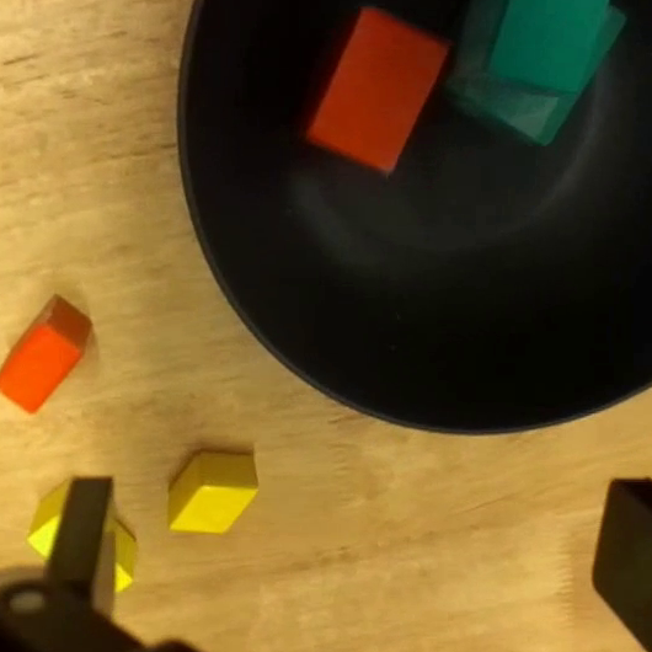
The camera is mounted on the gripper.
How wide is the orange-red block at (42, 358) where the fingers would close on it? My estimate is 1.9 cm.
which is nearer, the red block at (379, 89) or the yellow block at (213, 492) Looks like the red block.
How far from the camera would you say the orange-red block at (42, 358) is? About 28.1 cm.
